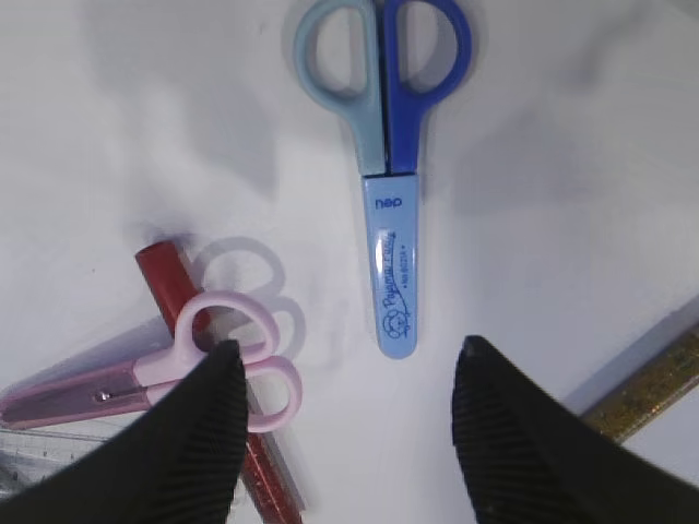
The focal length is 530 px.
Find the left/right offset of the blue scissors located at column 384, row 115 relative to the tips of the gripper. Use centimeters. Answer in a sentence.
The off-center distance of the blue scissors located at column 384, row 115 from the gripper centerline is 1.3 centimetres right.
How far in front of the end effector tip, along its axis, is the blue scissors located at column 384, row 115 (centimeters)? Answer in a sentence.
The approach-axis offset between the TCP and the blue scissors located at column 384, row 115 is 6.9 centimetres.
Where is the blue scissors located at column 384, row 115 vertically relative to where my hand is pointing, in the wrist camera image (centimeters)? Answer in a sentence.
In the gripper's frame, the blue scissors located at column 384, row 115 sits relative to its pointing line, up or down, at 4.0 centimetres up.
